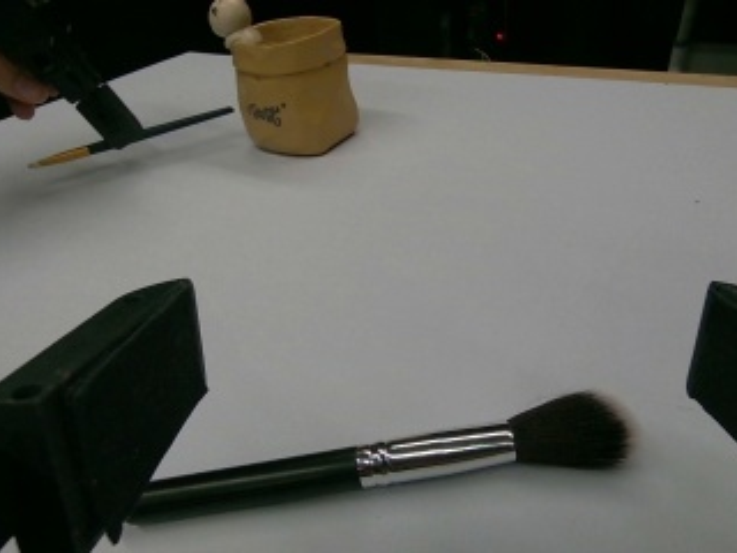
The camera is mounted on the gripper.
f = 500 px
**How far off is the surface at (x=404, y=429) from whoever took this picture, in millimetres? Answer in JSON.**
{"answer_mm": 166}

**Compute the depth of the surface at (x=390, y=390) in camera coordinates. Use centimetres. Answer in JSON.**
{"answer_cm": 18.0}

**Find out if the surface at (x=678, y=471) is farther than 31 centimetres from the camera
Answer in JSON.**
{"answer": false}

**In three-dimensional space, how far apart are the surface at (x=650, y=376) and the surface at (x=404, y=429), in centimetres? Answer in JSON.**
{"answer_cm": 8.7}

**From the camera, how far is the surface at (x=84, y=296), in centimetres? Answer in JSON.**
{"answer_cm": 26.0}

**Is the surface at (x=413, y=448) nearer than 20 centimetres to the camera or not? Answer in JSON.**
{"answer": true}

